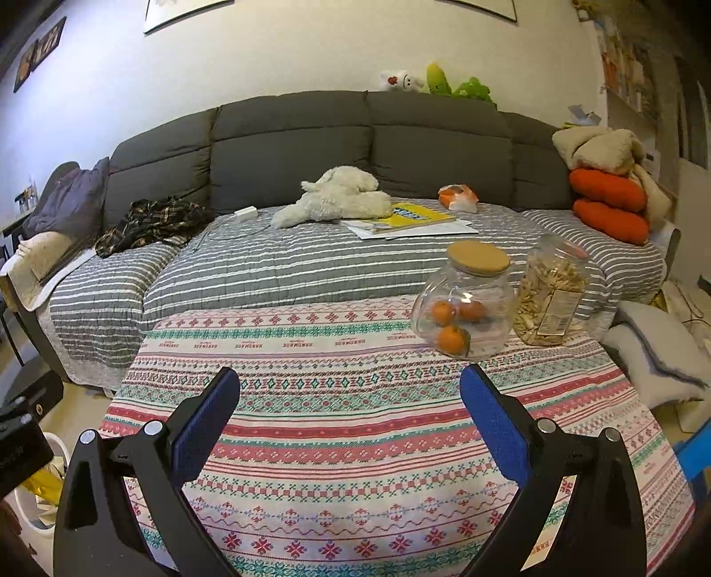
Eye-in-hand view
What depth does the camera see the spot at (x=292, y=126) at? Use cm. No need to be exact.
80 centimetres

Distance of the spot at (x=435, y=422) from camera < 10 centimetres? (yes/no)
No

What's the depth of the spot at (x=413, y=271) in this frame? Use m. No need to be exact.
0.46 metres

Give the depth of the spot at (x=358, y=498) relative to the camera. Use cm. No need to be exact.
19 centimetres

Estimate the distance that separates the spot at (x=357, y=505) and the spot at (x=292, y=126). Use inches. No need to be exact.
39 inches

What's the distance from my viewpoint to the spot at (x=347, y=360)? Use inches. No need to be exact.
13 inches

